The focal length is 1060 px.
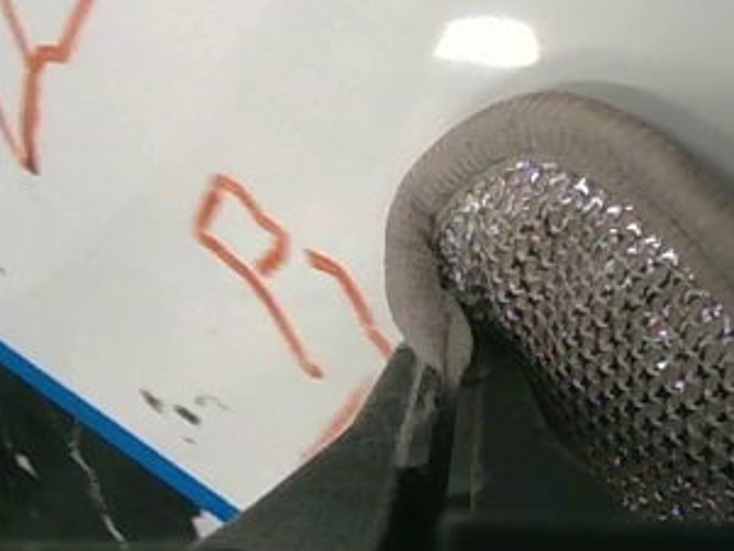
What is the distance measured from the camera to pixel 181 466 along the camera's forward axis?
228mm

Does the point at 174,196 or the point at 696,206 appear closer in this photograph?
the point at 696,206

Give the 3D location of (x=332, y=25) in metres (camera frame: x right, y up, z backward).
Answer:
(-0.004, 0.035, -0.150)

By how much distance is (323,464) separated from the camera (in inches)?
3.87

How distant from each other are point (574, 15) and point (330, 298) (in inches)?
2.68

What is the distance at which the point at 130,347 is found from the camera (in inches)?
8.67

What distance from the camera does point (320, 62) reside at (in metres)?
0.154

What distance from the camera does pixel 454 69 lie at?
0.457 ft

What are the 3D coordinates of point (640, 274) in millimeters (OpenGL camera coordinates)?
(31, 0, -119)

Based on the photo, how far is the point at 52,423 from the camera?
0.265 m

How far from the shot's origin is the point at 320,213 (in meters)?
0.167

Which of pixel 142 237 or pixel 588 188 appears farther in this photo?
pixel 142 237

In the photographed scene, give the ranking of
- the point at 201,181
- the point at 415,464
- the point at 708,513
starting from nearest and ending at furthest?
the point at 415,464 < the point at 708,513 < the point at 201,181

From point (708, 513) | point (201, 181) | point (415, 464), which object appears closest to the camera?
point (415, 464)

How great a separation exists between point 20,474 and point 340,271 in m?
0.156

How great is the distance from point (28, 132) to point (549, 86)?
11.9cm

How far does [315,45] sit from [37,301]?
111mm

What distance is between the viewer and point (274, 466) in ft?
0.674

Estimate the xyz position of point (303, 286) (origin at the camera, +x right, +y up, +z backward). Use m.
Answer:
(-0.010, -0.002, -0.177)

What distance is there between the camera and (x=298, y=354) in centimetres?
18.6

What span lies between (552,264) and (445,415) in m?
0.024

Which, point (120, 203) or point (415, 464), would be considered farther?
point (120, 203)
